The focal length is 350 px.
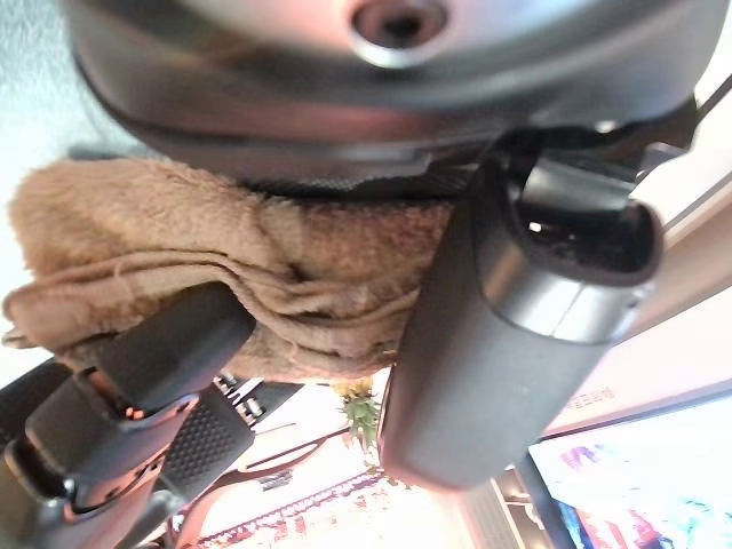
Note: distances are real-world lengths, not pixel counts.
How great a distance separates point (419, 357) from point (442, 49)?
0.191ft

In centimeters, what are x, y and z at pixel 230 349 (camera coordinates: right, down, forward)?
(-4.2, 1.7, 9.7)

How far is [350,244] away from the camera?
8.6 cm

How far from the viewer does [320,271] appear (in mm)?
90

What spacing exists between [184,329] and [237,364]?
0.022 metres

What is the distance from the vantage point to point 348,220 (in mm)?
85

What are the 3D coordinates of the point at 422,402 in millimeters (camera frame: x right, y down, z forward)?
(9, 26, 81)

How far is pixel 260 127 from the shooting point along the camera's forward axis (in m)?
0.053

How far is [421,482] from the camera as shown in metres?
0.096

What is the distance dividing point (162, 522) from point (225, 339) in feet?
0.432

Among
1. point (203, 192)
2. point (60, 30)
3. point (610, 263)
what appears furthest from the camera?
point (60, 30)

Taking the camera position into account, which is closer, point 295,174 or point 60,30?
point 295,174

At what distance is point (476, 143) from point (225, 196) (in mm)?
61

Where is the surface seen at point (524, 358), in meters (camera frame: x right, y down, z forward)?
(0.026, 0.013, 0.063)

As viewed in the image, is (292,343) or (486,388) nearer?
(486,388)

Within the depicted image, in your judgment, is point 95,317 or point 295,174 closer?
point 295,174

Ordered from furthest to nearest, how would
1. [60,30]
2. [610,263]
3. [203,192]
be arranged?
[60,30]
[203,192]
[610,263]

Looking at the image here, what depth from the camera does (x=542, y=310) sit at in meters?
0.056

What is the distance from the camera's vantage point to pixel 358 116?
0.169ft

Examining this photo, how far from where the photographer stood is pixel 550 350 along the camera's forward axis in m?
0.061

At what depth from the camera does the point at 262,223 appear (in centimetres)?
8.7

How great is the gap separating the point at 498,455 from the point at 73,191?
125 millimetres

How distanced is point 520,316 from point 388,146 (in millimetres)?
36
